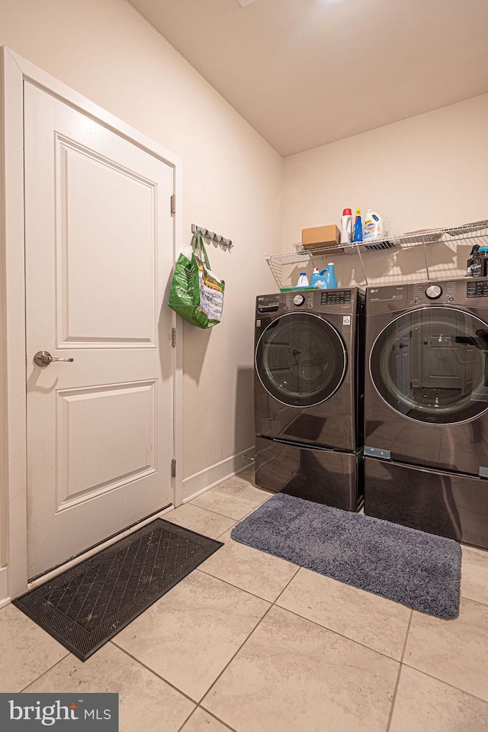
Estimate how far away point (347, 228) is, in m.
2.588
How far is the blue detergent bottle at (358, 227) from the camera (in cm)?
252.1
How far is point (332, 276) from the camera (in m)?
2.521
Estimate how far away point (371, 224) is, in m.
2.490
